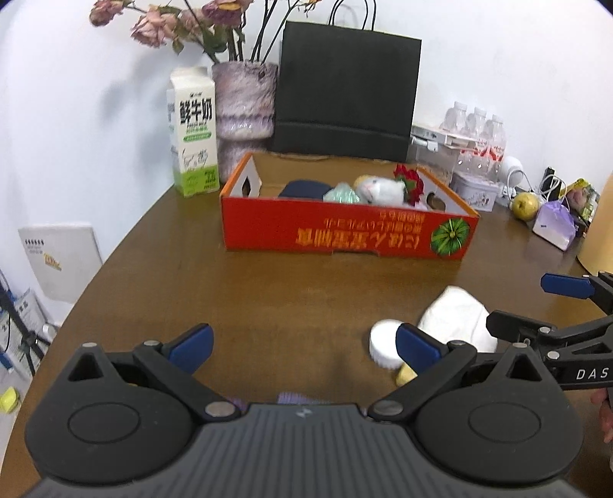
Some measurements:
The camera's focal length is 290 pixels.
(1) Find the distance between the spot at (351, 338) and the spot at (123, 424). I need it in m. A rough figure will do.
Solution: 0.21 m
(2) Need depth of the spot at (123, 424) from the camera. I need it in m. A rough figure will do.
Solution: 0.05 m
(3) I'm wondering how far the spot at (361, 428) is from the spot at (444, 53). I need it in m. A rough figure will do.
Solution: 0.71 m
